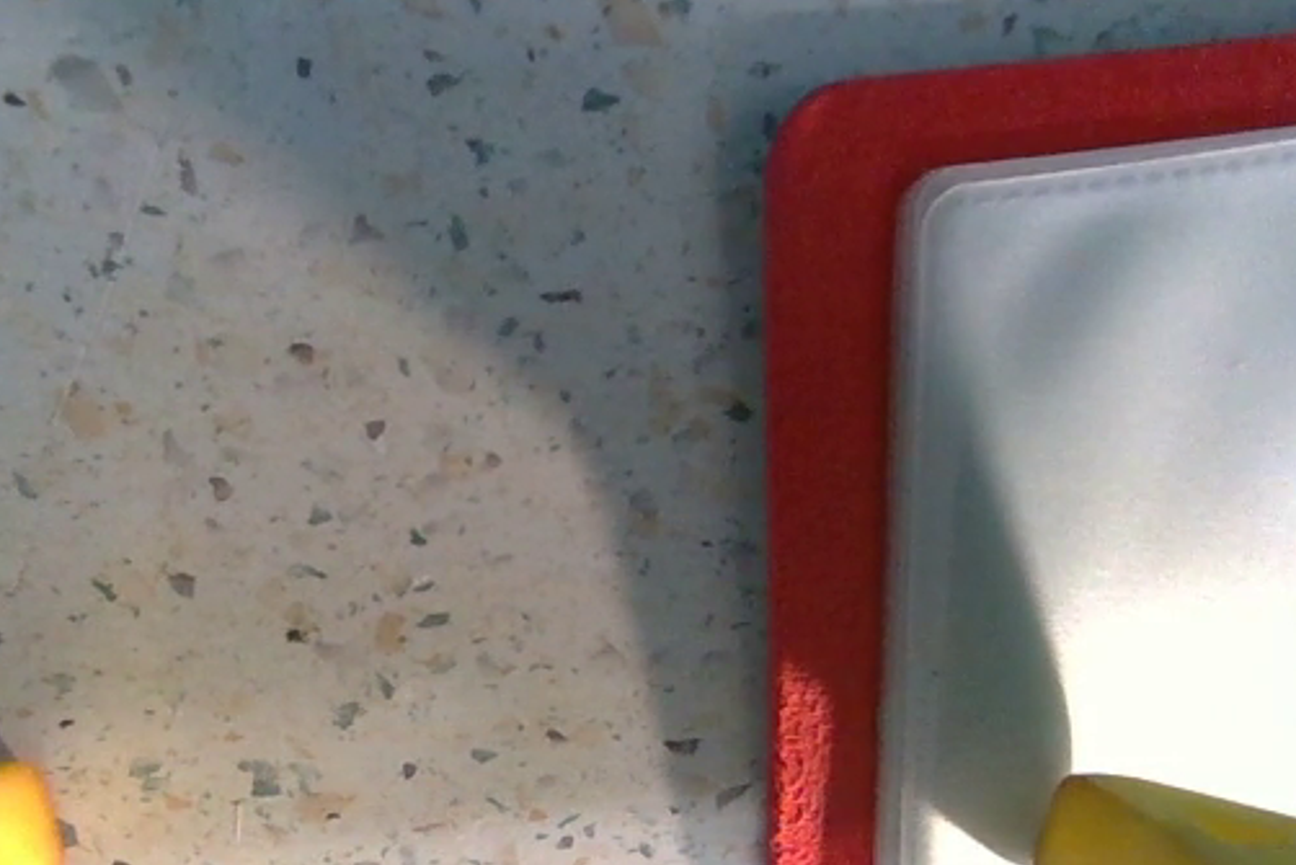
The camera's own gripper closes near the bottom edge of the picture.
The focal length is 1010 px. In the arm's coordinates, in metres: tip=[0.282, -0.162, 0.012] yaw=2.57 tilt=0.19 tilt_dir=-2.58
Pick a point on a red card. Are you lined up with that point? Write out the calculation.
Red card: pixel (871, 135)
Where the gripper would land: (540, 804)
Gap right in the image ≈ 0.025 m
Gap up in the image ≈ 0.061 m
Image right, in the arm's axes = (cos(yaw), sin(yaw)) = (cos(2.57), sin(2.57)) = (-0.841, 0.541)
Image up, in the arm's axes = (-sin(yaw), cos(yaw)) = (-0.541, -0.841)
Move = gap right × image right + gap up × image up = 0.025 × (-0.841, 0.541) + 0.061 × (-0.541, -0.841) = (-0.054, -0.038) m
New position = tip + move = (0.282, -0.162) + (-0.054, -0.038) = (0.228, -0.200) m
Distance to move = √((-0.054)² + (-0.038)²) = 0.066 m
Lined up (within 0.02 m)? 0.066 ≥ 0.02, so no
